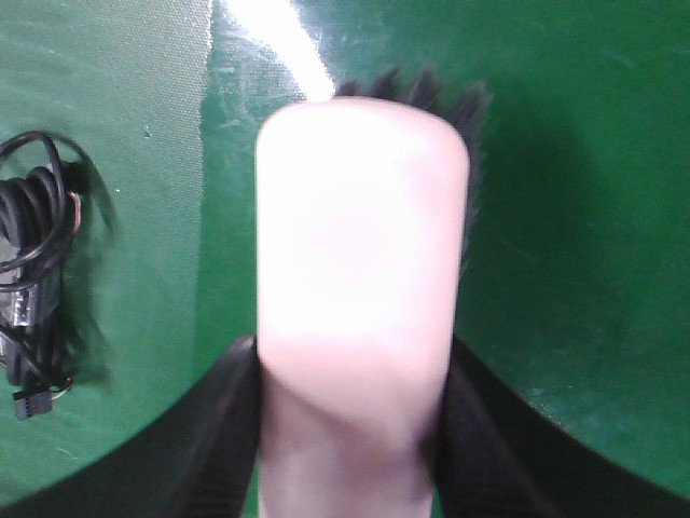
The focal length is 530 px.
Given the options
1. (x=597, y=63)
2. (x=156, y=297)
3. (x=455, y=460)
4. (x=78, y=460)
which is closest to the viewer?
(x=455, y=460)

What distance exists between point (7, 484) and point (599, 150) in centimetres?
34.8

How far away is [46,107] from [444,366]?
0.208m

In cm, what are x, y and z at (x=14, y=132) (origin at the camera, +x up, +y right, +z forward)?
(4.9, -14.5, 23.5)

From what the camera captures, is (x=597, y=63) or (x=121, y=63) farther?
(x=121, y=63)

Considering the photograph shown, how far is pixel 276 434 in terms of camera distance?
78 millimetres

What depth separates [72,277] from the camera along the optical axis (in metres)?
0.252

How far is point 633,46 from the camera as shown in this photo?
0.179 m

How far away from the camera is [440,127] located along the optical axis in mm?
98

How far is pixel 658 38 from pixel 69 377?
0.950ft

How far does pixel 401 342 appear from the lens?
101mm

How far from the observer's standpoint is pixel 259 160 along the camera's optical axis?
103 mm

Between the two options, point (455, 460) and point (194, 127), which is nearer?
point (455, 460)

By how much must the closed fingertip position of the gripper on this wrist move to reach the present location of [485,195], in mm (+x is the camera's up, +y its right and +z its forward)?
(49, 53, 83)

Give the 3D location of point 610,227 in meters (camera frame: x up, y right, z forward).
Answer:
(0.006, 0.097, 0.197)

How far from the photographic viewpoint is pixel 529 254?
20.6 centimetres

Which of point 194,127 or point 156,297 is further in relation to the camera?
point 156,297

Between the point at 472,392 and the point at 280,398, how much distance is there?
0.124ft

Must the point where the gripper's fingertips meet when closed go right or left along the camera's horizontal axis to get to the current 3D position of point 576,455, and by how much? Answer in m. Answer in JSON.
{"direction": "right", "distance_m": 0.034}

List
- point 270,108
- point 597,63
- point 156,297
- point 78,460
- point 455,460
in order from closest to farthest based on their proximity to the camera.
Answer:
point 455,460 → point 597,63 → point 270,108 → point 156,297 → point 78,460

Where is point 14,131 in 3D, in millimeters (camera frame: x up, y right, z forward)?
(50, -145, 235)

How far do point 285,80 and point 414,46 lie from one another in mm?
50

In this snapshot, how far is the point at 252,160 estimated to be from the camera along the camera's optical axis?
0.712 feet

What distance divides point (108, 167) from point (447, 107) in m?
0.145

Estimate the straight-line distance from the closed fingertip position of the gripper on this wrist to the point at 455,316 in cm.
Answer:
11.0

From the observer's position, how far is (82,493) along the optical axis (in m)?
0.075

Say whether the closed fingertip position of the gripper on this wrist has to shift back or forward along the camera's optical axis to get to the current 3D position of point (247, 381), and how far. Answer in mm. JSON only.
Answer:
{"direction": "back", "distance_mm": 18}
